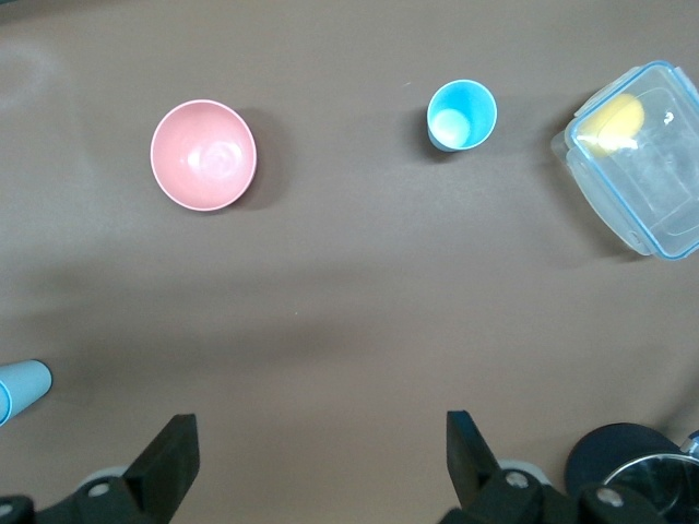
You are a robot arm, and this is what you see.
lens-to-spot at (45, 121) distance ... 58.2 cm
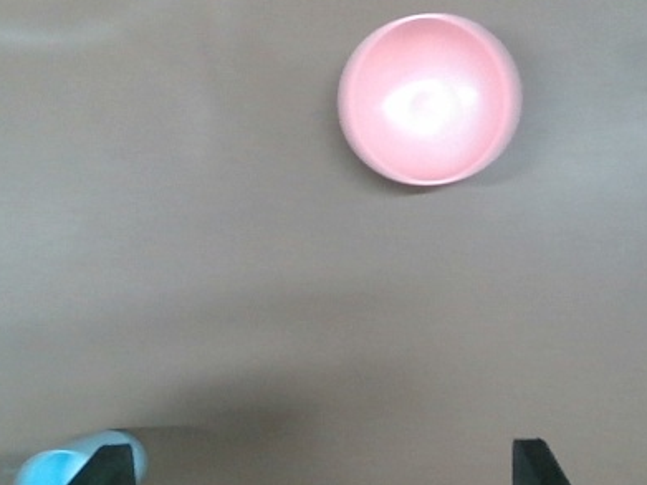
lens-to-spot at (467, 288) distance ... 54.6 cm
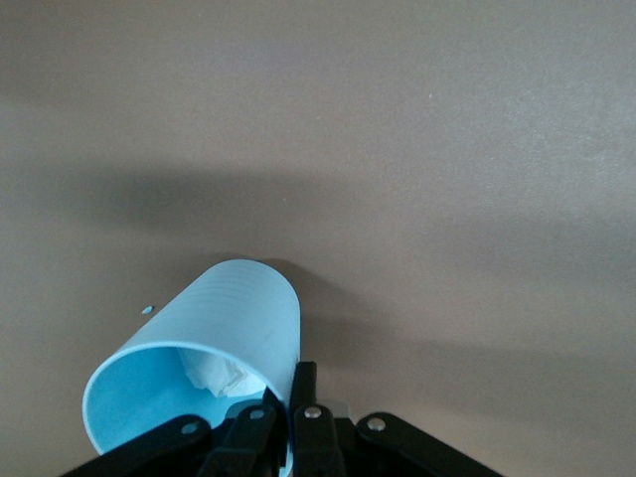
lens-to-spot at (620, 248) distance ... 18.2 cm
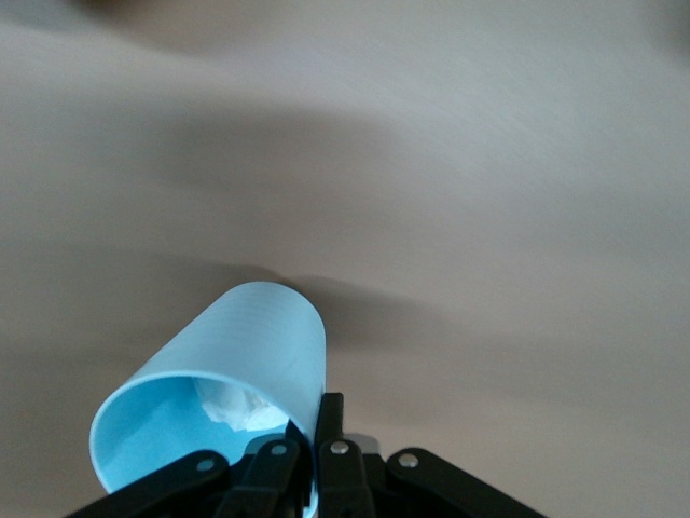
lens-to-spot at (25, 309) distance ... 22.3 cm
